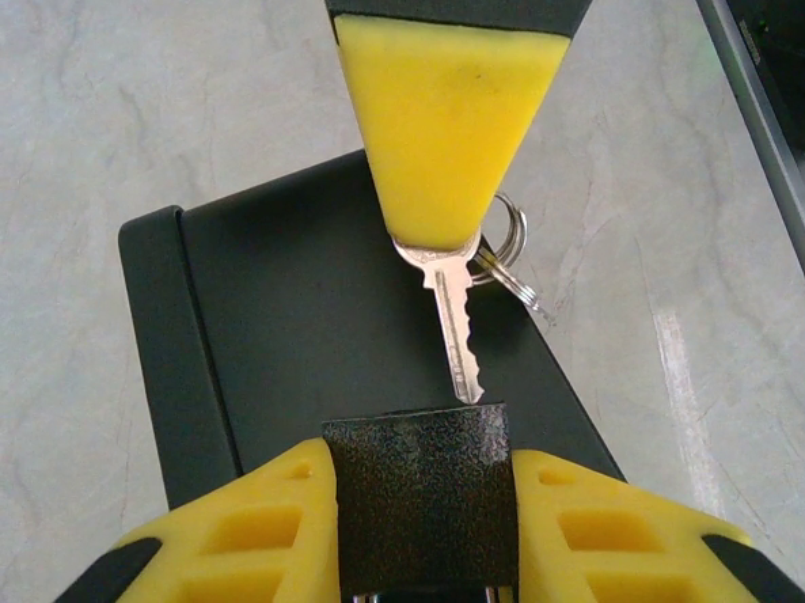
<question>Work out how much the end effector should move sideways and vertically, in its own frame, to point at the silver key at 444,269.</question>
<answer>Move the gripper 0.1 inches right and 1.2 inches up.</answer>
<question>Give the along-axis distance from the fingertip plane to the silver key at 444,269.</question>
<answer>Around 0.8 inches to go.</answer>
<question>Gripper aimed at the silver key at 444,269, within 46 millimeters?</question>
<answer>yes</answer>
